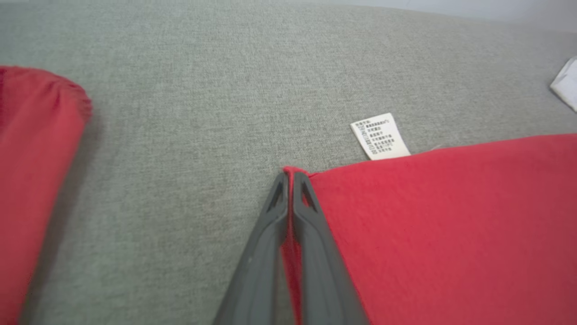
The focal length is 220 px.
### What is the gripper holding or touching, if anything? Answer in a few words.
The corner of a red cloth

### Guess how far pixel [182, 187] is from the lens. In inches, please.
3.7

### Give me the range from the camera to the garment seen at [451, 225]. In inches, please.
3.9

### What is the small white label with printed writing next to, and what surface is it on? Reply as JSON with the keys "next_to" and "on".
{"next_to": "red cloth", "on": "grey fabric surface"}

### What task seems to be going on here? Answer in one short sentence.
A gripper seems to be handling fabric laid out on a surface, perhaps to fold or straighten it.

### how far between the garment seen at [451, 225] and pixel [107, 68]
In inches, please.
7.7

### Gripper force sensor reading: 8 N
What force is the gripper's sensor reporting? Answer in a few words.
8 N

